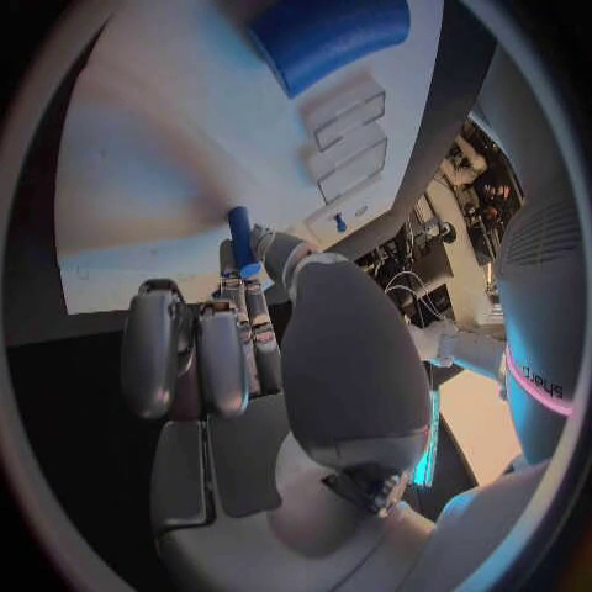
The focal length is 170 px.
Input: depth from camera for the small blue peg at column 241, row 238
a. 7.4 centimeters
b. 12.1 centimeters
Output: b
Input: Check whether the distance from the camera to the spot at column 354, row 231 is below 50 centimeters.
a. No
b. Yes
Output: b
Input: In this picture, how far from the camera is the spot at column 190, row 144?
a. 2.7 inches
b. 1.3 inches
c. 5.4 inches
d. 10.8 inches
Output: a
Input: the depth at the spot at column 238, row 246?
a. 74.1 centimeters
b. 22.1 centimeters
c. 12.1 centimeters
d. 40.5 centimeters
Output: c
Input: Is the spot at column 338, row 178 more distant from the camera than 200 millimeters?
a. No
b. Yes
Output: a
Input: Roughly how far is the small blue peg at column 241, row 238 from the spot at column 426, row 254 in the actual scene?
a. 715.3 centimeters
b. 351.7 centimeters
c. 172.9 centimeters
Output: c
